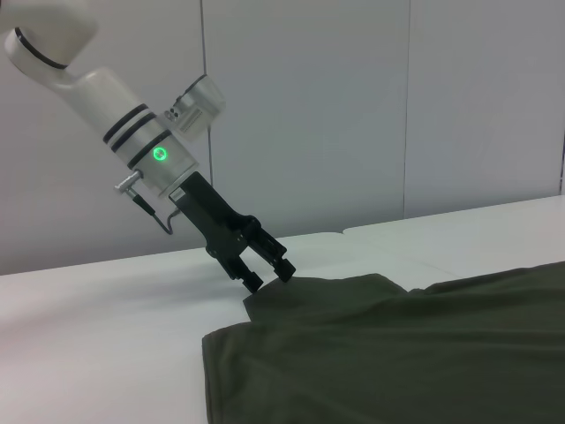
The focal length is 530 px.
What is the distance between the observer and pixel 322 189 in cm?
97.6

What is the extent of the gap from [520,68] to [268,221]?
1.981 feet

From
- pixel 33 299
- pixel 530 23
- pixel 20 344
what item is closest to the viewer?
pixel 20 344

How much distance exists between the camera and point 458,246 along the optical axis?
0.81 metres

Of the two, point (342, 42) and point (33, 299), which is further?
point (342, 42)

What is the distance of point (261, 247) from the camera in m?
0.61

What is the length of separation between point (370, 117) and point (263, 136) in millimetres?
212

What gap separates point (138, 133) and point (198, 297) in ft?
0.65

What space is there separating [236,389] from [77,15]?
0.38 m

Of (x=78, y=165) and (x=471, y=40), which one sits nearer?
(x=78, y=165)

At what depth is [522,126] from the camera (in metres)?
1.12

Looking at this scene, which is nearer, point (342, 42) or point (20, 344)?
point (20, 344)

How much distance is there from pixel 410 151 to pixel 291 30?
0.33 meters

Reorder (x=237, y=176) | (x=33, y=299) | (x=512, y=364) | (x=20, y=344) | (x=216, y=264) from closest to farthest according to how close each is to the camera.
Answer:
(x=512, y=364) < (x=20, y=344) < (x=33, y=299) < (x=216, y=264) < (x=237, y=176)

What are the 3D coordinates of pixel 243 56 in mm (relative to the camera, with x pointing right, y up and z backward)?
(-73, 255, -873)

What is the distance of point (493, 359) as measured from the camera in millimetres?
446

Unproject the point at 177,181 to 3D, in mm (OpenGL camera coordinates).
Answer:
(-119, 34, -580)

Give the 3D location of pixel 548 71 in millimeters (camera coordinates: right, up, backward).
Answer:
(535, 289, -1109)

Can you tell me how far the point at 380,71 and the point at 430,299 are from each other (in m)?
0.54

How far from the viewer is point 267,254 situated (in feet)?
2.02

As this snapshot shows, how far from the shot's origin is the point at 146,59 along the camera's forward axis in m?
0.81

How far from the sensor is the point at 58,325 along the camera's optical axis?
55.5 cm

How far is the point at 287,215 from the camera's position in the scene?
0.96 m
